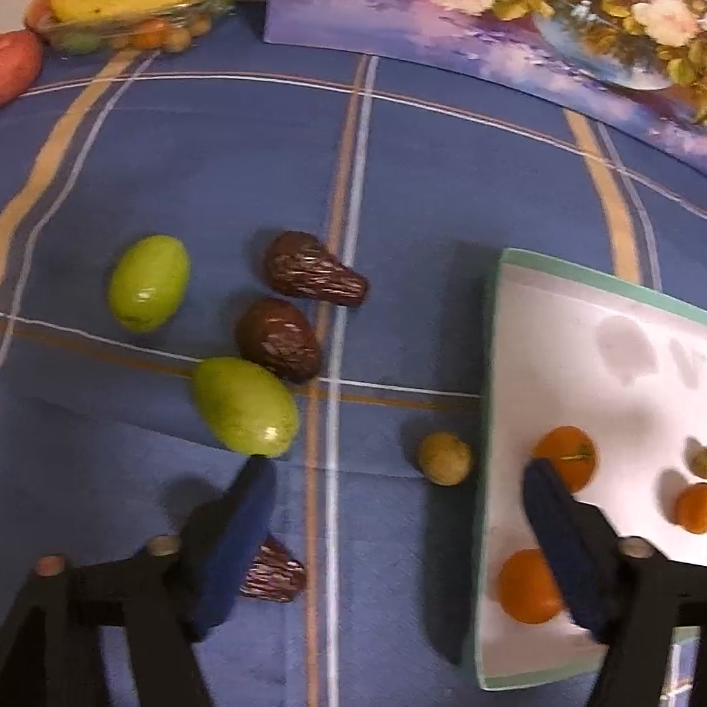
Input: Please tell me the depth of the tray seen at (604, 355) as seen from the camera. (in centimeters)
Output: 25.0 cm
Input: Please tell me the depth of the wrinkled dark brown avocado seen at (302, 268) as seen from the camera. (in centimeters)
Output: 19.7 cm
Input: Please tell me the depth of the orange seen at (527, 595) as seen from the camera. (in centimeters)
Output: 16.3 cm
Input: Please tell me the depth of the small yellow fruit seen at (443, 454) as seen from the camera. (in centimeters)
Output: 18.8 cm
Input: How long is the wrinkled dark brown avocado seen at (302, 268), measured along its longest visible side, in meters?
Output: 0.050 m
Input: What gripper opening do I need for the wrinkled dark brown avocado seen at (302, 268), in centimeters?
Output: 2.8 cm
